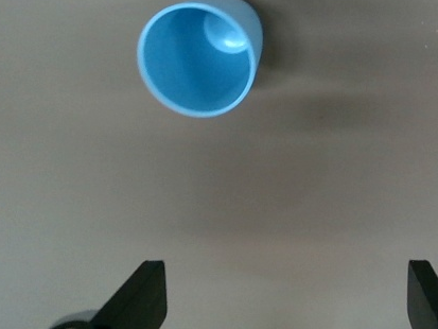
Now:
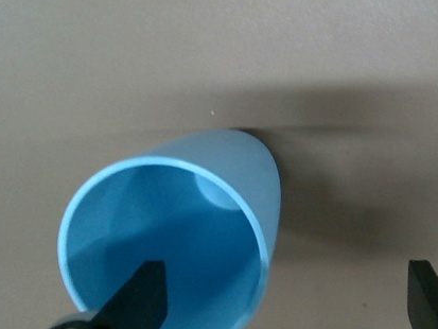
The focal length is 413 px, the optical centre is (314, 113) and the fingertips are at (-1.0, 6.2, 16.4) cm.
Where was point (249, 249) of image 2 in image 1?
[242, 74]
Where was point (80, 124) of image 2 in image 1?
out of view
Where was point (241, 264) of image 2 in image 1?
[236, 80]
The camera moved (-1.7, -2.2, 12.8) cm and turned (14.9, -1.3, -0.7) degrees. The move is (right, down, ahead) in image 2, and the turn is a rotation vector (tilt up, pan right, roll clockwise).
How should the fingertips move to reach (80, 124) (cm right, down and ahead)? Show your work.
Match in image 1: out of view, so can't triangulate
Depth by eye ~ 24.9 cm
Right of the camera ~ -14.3 cm
Down from the camera ~ 0.7 cm
Offset = (right, down, depth) - fingertips = (-14.3, 0.7, 24.9) - (-1.0, 6.2, 16.4) = (-13.3, -5.5, 8.5) cm
If I closed now, would that point be between the fingertips? no
